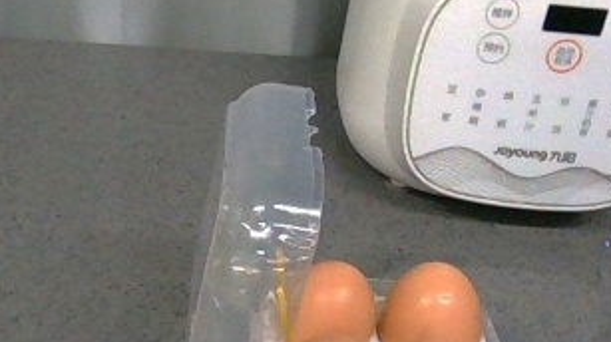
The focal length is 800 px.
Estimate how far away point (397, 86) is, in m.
0.449
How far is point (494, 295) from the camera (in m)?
0.427
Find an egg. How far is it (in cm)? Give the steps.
Position in the image: (430, 325)
Endpoints: (387, 303), (481, 330)
Size in pixels = √((481 − 387)² + (330 − 303)²) = 98 px
Physical size ≈ 3.9 cm
Distance from the camera = focal length × physical size / size in pixels = 800 × 3.9 / 98 = 31.8 cm
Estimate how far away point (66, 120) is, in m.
0.585
